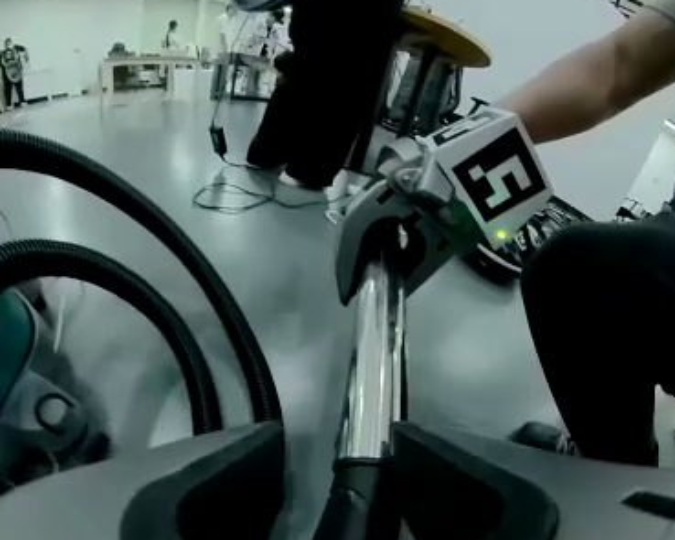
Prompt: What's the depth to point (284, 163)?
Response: roughly 1.127 m

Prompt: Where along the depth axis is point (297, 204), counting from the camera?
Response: roughly 0.933 m

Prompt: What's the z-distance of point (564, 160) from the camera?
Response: roughly 2.695 m

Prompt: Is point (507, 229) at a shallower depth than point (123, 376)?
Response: yes

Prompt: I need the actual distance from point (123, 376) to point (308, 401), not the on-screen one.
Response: roughly 0.294 m

